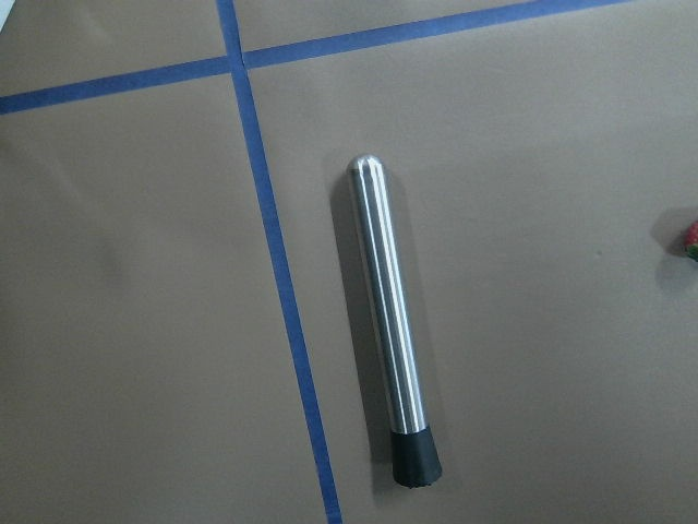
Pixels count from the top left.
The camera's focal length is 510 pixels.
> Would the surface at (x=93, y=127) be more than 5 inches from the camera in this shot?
Yes.
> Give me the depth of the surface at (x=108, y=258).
About 12.2 inches.
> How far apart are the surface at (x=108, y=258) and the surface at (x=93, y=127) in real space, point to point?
Roughly 3.1 inches in a straight line.
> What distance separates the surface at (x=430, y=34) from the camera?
Close to 12.1 inches.
